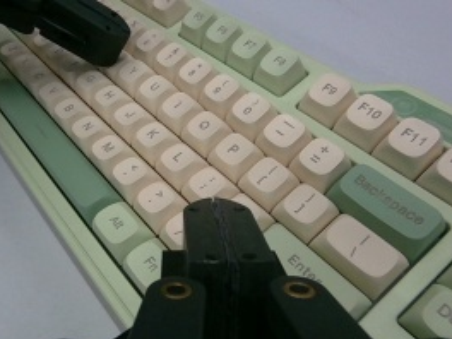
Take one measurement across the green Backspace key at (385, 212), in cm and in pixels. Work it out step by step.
Real size ≈ 1.8 cm
Edge pixels: (372, 230), (403, 189)
Size in the image = sqrt((403 - 372)^2 + (230 - 189)^2) = 51 px
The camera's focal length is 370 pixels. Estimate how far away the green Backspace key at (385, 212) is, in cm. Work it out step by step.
Depth = focal length * real size / size in the image = 370 * 1.8 / 51 = 13.1 cm
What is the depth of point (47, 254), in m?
0.178
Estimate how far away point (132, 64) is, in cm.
19.5
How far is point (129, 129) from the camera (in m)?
0.173
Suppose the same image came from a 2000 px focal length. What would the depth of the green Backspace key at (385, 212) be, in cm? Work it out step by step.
Depth = focal length * real size / size in the image = 2000 * 1.8 / 51 = 70.6 cm
